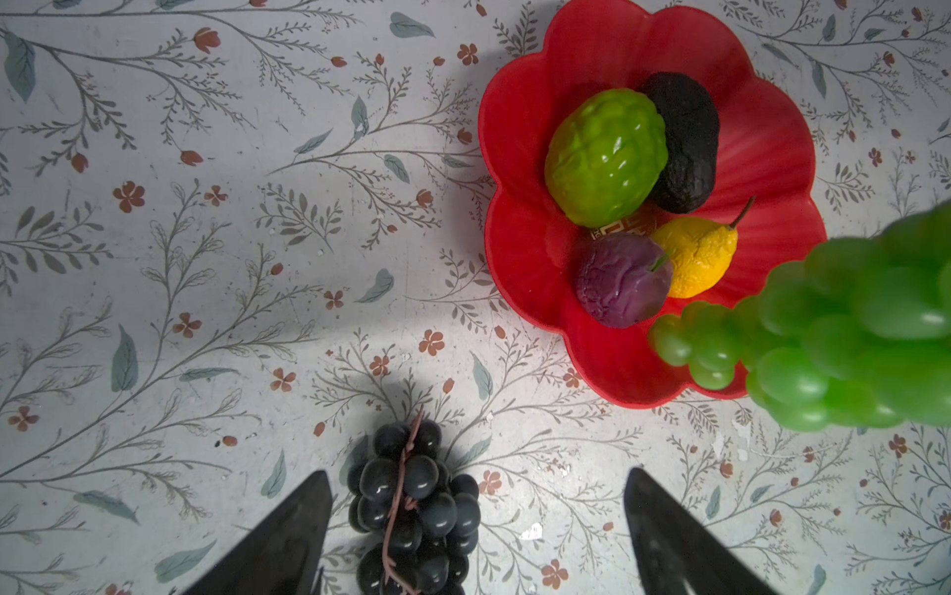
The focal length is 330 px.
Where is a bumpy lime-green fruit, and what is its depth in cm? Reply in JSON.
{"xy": [606, 159], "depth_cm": 18.8}
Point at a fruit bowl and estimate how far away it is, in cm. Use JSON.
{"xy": [609, 44], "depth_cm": 23.1}
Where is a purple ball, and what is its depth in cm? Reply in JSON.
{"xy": [622, 286], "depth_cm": 19.7}
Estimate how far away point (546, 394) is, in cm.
23.7
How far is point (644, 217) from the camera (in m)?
0.263
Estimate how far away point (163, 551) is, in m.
0.186
